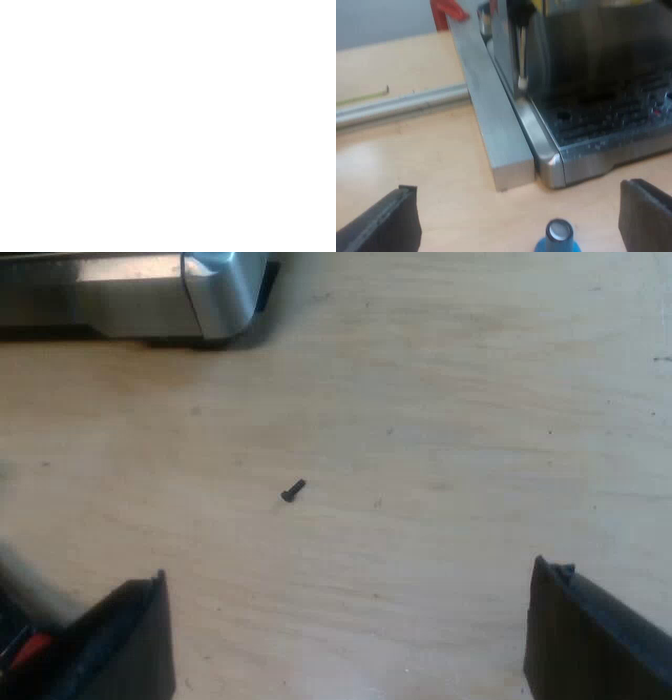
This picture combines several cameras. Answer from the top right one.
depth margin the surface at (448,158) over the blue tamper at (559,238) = 6.6 inches
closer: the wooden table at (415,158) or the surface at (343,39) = the wooden table at (415,158)
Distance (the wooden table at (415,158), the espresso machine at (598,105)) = 10.4 inches
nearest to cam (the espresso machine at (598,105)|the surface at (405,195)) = the surface at (405,195)
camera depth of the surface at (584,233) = 14.0 inches
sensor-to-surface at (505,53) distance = 17.0 inches
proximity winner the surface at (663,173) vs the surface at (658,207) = the surface at (658,207)
